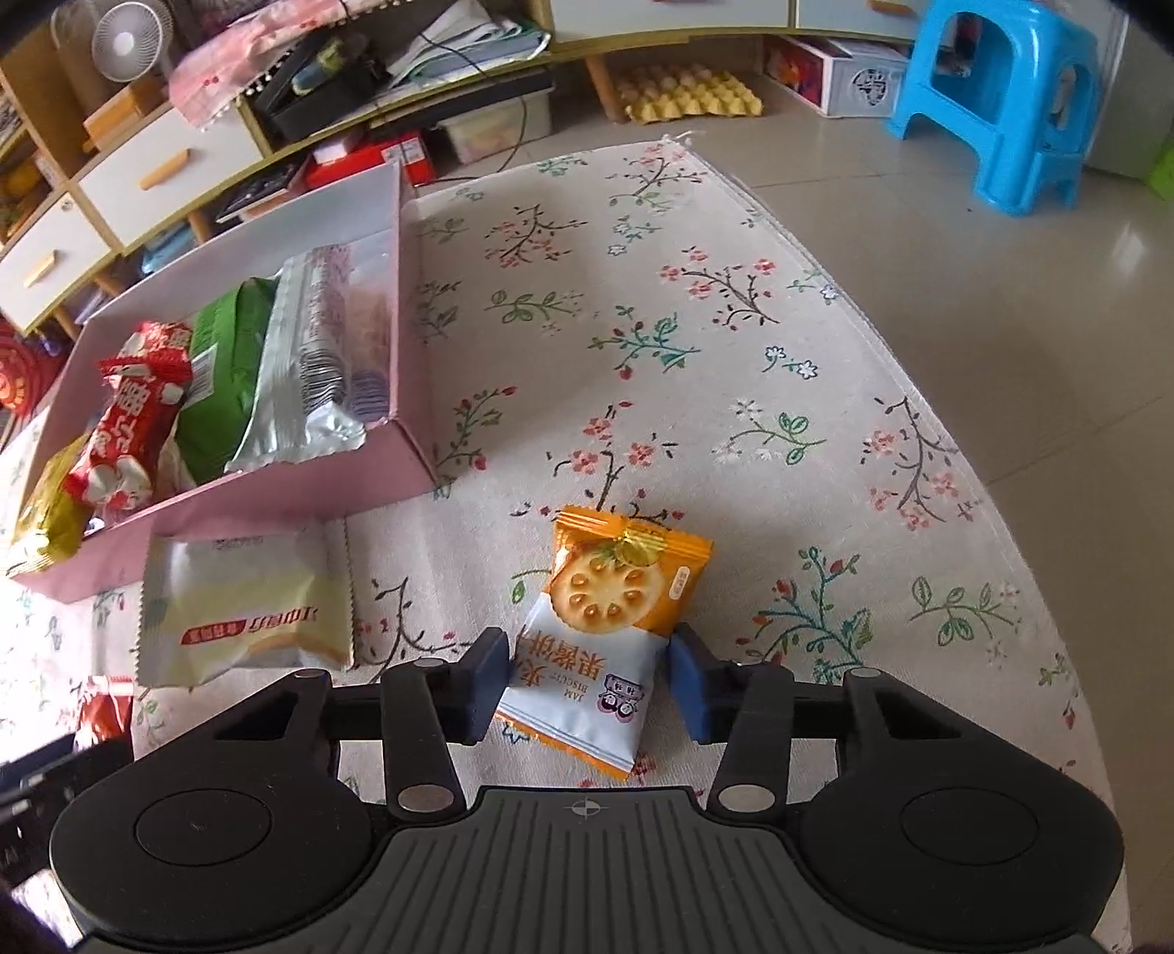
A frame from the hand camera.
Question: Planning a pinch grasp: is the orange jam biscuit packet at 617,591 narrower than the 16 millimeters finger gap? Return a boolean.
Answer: False

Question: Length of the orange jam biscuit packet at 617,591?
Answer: Around 62 millimeters.

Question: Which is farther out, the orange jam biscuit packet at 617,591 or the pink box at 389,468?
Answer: The pink box.

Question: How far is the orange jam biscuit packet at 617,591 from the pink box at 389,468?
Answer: Around 94 millimeters.

